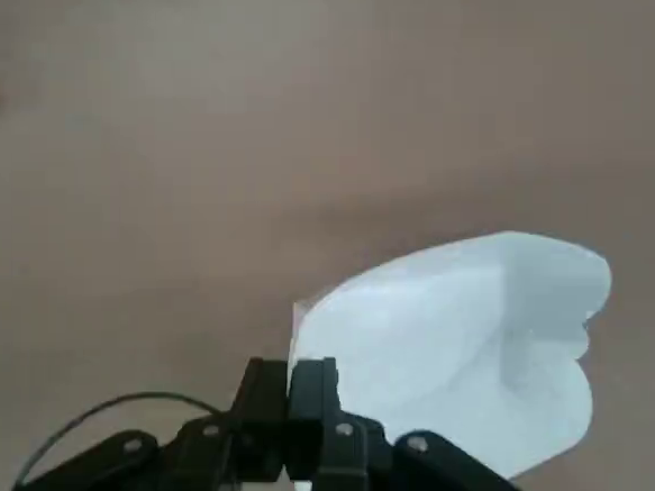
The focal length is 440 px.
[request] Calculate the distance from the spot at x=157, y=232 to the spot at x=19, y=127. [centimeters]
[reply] roughly 13.7 cm
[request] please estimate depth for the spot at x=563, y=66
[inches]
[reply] I'd estimate 13.1 in.
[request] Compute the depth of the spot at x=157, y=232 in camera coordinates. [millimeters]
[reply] 374 mm.
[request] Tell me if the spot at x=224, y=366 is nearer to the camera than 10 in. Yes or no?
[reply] No
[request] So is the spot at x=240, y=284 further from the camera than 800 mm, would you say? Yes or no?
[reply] No
